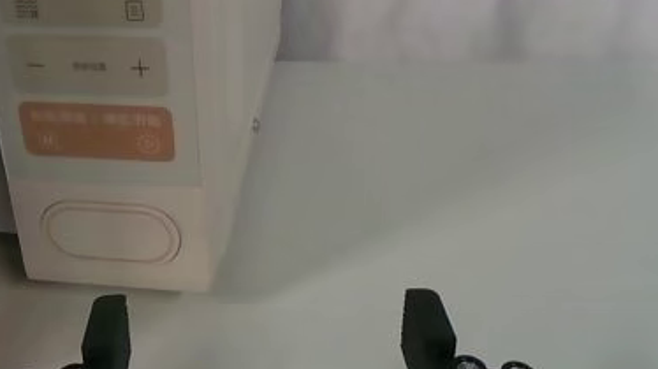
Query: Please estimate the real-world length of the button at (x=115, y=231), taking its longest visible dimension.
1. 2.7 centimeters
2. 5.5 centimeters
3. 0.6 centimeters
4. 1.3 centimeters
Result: 2
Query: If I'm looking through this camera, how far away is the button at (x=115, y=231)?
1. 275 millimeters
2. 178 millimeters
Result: 1
